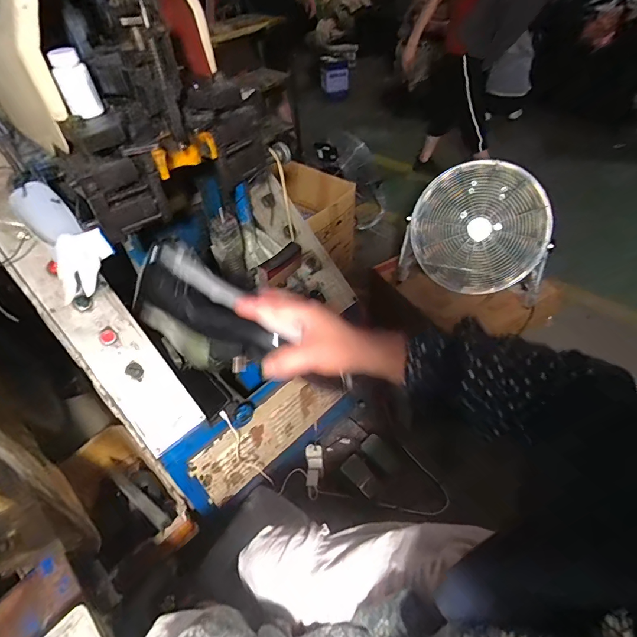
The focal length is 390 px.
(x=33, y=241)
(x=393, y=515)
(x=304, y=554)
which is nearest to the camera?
(x=304, y=554)

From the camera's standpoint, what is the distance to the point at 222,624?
51.4 cm

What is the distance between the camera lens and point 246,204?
93.7cm

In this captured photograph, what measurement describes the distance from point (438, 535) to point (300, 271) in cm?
69.3

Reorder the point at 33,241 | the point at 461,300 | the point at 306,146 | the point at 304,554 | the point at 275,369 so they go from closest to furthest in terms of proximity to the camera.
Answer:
1. the point at 275,369
2. the point at 304,554
3. the point at 33,241
4. the point at 461,300
5. the point at 306,146

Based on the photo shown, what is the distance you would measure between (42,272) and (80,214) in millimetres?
154

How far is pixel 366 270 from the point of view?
1733mm

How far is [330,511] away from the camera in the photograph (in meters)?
1.296

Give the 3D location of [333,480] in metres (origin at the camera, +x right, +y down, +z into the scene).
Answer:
(0.051, 0.544, 1.326)

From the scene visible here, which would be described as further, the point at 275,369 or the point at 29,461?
the point at 29,461

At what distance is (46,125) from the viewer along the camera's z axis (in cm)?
69.1

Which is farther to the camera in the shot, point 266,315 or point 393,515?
point 393,515

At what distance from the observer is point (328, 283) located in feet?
3.687

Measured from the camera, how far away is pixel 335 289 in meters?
1.127

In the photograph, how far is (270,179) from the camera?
1.080 meters

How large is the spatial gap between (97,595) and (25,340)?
0.878m

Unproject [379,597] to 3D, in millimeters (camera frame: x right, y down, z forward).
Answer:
(80, 365, 515)

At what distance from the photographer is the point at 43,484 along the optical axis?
2.033ft

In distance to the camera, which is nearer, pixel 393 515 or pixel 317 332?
pixel 317 332

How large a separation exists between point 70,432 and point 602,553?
4.728 feet

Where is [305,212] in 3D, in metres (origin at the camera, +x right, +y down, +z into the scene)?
(-0.052, -0.435, 1.614)

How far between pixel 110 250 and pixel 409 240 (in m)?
1.237

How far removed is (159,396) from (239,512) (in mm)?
553
